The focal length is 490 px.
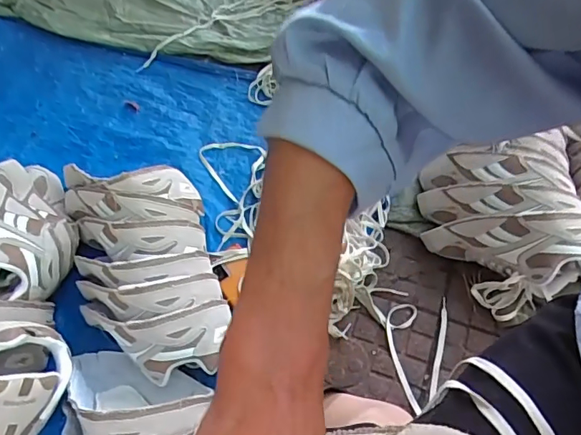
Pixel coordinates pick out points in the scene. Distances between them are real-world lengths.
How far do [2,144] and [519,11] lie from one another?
1028 millimetres

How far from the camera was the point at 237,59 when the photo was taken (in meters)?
1.104

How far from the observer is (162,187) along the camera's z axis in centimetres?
74.9

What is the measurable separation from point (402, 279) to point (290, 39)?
2.067ft

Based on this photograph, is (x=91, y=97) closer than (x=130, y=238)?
No

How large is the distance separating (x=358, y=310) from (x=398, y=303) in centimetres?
6.6

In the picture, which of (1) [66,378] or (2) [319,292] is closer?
(2) [319,292]

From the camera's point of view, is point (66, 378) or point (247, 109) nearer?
point (66, 378)

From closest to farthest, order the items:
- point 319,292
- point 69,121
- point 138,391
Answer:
point 319,292 < point 138,391 < point 69,121

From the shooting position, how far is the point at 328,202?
24.2cm

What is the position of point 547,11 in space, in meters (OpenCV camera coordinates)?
(0.117, -0.094, 0.223)

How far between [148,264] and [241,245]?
21.6cm

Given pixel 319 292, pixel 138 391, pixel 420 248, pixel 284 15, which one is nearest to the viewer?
pixel 319 292

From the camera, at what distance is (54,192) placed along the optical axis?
870 mm

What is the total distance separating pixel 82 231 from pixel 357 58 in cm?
67.2

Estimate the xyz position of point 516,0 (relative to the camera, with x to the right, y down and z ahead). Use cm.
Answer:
(10.3, -9.9, 22.5)

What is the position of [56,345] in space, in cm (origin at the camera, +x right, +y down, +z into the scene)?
(-29.2, 16.0, 61.5)

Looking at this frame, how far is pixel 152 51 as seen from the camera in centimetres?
111.8

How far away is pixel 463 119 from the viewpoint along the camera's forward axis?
266 millimetres

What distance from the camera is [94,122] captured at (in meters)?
1.025

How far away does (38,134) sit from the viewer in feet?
3.303

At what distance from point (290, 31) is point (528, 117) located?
0.447 ft

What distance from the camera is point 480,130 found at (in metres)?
0.274
